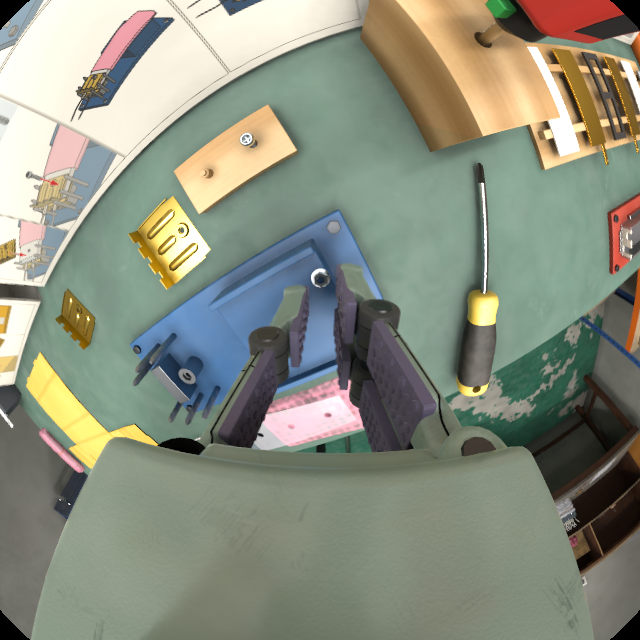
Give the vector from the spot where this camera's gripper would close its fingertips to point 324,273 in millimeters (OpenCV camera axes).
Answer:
(2, -26, 27)

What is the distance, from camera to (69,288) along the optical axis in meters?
0.194

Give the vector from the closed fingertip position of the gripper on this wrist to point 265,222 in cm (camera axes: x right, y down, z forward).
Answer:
(-4.0, -6.7, 4.3)

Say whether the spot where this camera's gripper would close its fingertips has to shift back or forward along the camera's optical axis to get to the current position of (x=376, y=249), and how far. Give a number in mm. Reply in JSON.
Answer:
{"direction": "forward", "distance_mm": 52}

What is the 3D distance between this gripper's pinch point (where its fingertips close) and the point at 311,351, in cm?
6.2

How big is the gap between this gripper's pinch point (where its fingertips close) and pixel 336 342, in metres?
0.015

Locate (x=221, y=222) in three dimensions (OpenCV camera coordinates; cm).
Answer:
(-7.2, -7.2, 17.3)

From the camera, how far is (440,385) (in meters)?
0.242

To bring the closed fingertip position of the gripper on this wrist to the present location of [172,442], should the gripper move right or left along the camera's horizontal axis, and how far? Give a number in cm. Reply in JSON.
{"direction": "left", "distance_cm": 3.6}

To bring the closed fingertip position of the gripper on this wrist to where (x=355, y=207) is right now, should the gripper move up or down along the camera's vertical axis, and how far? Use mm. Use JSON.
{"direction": "up", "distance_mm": 76}

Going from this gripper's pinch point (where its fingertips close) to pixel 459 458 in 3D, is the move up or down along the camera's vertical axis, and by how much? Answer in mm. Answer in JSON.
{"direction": "down", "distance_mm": 26}

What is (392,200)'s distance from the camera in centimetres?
16.5

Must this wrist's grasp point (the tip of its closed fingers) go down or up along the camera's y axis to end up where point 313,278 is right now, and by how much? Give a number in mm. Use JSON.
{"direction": "up", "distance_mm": 24}

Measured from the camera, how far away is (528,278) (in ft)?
0.612

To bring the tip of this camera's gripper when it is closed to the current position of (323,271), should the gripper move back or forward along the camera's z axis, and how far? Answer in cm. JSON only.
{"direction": "forward", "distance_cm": 2.8}

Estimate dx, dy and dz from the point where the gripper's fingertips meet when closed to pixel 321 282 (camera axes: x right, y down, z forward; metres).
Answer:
(0.000, -0.021, 0.030)

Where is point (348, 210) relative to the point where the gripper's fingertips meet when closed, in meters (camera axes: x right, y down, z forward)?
(0.019, -0.074, 0.039)
